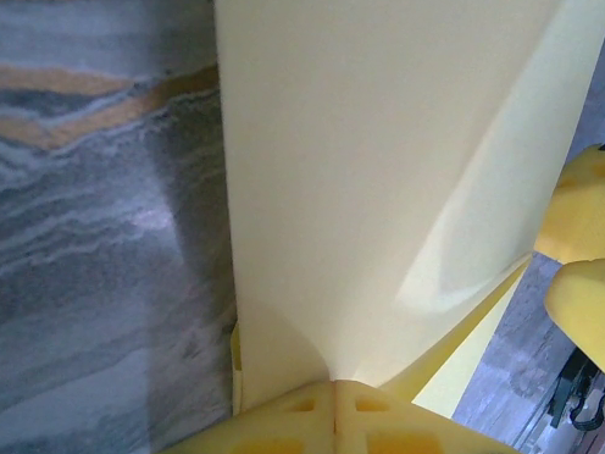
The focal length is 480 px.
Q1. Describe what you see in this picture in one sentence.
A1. Yellow gripper fingers at the bottom edge meet a folded pale yellow sheet lying on a grey veined surface, with other yellow parts at the right.

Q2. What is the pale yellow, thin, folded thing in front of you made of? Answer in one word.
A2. Paper

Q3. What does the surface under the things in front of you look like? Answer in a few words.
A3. Grey, marble-like, with tan veins

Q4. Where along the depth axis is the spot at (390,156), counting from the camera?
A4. 74 mm

